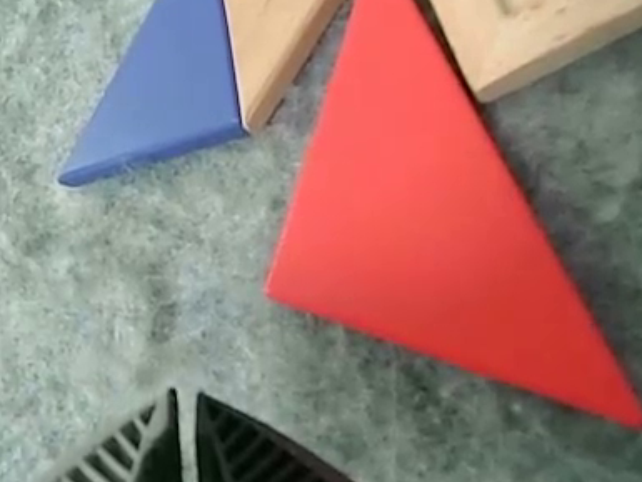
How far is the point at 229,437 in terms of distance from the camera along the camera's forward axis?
0.111m

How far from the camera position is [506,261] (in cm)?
11.7

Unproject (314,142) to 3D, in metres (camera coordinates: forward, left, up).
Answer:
(0.128, 0.001, 0.016)

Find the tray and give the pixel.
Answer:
[489,32]

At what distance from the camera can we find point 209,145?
0.137 meters

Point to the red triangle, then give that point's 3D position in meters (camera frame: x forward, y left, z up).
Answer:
(431, 230), at (0.121, -0.017, 0.001)

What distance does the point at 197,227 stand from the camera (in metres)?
0.139

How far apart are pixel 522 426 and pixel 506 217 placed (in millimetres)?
33

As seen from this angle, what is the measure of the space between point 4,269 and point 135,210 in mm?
33

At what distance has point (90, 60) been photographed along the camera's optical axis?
0.151 meters

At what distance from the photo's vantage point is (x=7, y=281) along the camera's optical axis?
149 millimetres

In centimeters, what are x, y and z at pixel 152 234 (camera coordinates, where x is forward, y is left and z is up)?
(14.1, 3.2, 0.1)

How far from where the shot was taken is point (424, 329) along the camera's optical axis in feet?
0.390

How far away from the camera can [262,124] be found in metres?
0.137
